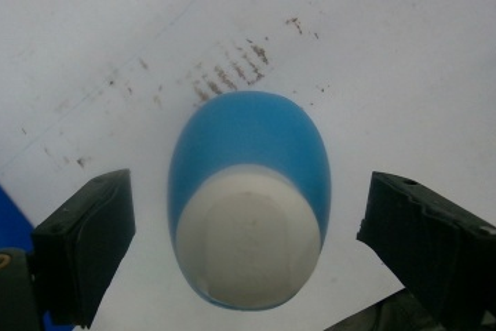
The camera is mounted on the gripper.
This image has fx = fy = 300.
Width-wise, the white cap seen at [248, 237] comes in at 3.2 cm.
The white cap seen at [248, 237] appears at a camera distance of 5.8 cm.
